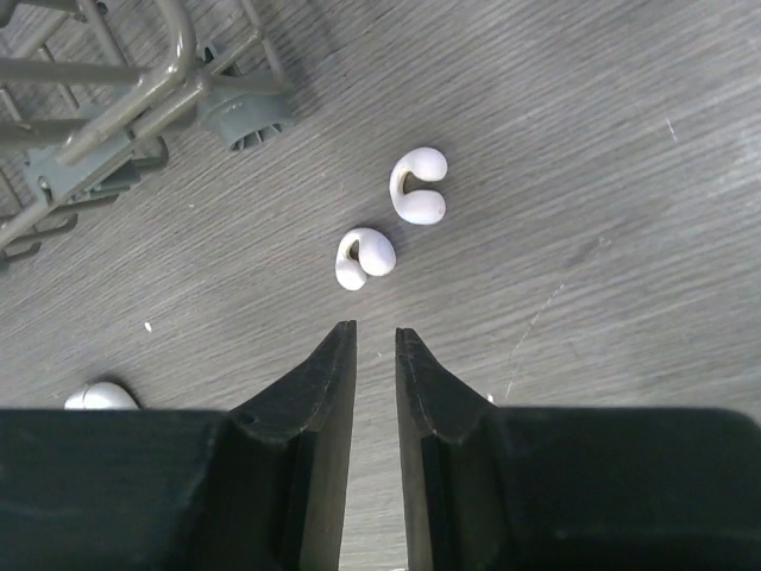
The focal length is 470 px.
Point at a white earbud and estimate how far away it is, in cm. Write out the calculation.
Pixel: (419, 207)
Endpoints: (416, 224), (420, 148)
Apparent span = √((420 - 416)² + (224 - 148)²) = 76 px
Real span ≈ 2.7 cm
Depth = focal length · real span / apparent span = 470 · 2.7 / 76 = 16.7 cm
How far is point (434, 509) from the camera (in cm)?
6.0
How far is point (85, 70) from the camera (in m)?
0.078
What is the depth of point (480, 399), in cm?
8.9
